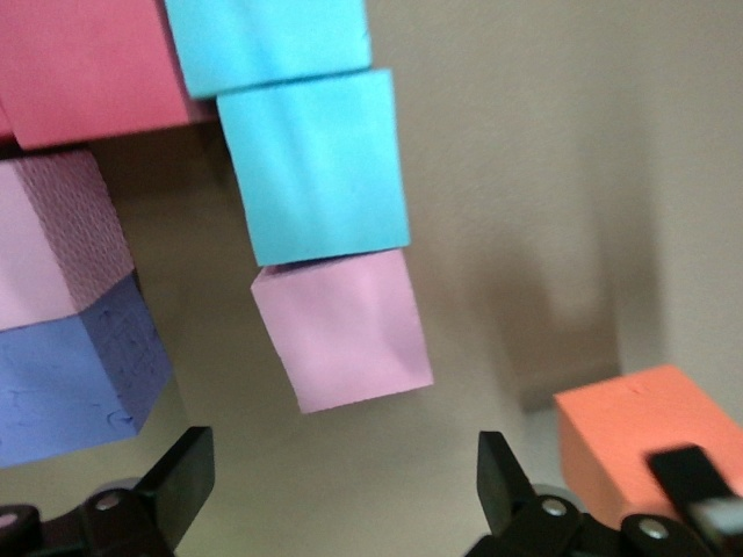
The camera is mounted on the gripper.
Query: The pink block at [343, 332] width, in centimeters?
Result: 5.9 centimeters.
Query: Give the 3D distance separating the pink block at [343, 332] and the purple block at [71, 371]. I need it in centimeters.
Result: 11.4 centimeters.
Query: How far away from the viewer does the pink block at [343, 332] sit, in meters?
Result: 0.179 meters.
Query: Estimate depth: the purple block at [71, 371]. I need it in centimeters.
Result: 18.3 centimeters.
